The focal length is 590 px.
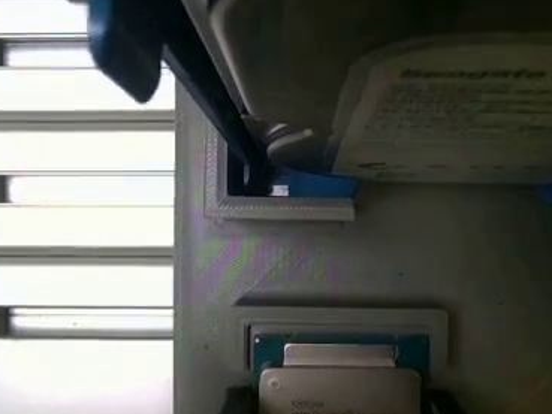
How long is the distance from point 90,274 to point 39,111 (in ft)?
0.166

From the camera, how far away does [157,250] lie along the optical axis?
0.571 feet

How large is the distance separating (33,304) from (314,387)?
0.295ft

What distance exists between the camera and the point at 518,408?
0.162 m

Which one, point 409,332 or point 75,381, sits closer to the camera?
point 409,332

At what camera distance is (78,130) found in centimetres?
17.6

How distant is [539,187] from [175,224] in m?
0.102

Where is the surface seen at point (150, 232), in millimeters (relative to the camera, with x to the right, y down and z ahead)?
(-37, 8, 174)

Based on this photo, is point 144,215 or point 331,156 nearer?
point 331,156

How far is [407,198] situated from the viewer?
164 mm

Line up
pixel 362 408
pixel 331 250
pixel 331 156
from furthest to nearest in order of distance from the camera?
pixel 331 250 → pixel 362 408 → pixel 331 156

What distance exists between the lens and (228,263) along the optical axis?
166 millimetres

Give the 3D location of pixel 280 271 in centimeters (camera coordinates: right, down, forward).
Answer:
(0.1, 1.8, 16.5)

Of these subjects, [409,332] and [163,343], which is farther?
[163,343]

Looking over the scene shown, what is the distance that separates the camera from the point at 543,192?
16.2 centimetres

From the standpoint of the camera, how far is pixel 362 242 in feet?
0.539

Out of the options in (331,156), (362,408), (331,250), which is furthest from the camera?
(331,250)

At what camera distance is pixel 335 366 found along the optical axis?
14.9 centimetres

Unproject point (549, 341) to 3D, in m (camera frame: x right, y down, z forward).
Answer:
(0.077, 0.038, 0.162)

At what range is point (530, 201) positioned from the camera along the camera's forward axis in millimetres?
163

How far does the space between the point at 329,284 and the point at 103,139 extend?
79mm

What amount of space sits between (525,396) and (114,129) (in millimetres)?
141

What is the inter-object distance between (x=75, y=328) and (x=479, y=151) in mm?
130
